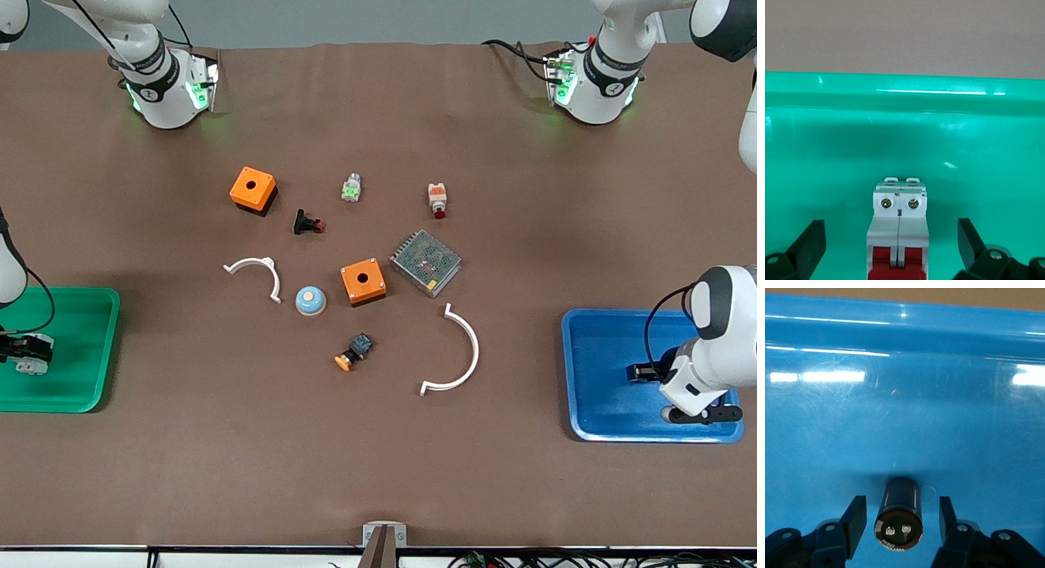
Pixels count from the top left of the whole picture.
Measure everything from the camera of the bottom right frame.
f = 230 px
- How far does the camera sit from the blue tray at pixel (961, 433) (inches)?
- Somewhere near 6.7 in.
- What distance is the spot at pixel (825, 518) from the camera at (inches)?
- Approximately 7.5 in.
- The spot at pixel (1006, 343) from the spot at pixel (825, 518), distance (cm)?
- I'd say 18.9 cm.
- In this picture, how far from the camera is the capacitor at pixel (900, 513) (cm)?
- Roughly 13.3 cm from the viewpoint.
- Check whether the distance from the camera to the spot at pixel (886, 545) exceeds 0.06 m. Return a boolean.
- True
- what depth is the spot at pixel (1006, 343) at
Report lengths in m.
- Roughly 0.136 m.
